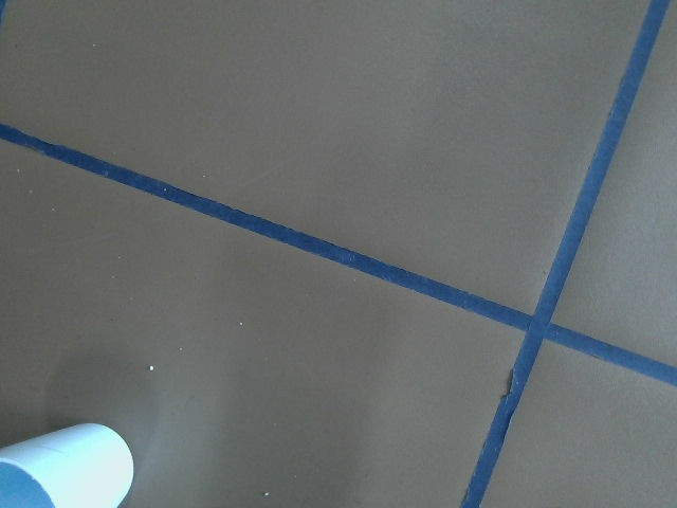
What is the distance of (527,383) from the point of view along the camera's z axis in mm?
290

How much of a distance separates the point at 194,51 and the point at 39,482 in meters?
0.26

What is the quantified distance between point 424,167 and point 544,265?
0.09m

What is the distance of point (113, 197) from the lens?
0.32 metres

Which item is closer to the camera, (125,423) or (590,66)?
(590,66)

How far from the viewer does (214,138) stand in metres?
0.31

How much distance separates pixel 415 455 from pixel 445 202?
15.4 cm

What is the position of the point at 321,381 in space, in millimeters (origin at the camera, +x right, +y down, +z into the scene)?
(-12, 80, 303)

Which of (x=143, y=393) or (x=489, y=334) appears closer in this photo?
(x=489, y=334)

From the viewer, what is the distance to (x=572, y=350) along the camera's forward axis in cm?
28.7

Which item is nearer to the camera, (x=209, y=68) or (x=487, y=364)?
(x=487, y=364)

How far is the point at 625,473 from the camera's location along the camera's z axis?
0.930 feet

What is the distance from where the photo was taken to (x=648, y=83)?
0.932 ft

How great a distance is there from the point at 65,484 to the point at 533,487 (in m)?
0.26

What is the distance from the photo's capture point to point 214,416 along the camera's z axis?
0.31 meters

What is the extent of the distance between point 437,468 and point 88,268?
0.26 m

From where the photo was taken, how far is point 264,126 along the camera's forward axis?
308 millimetres

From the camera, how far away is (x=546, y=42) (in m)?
0.29

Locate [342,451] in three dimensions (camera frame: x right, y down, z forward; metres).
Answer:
(0.001, 0.122, 0.301)

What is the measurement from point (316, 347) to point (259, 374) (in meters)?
0.04

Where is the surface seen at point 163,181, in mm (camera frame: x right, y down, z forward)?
(-114, -46, 315)
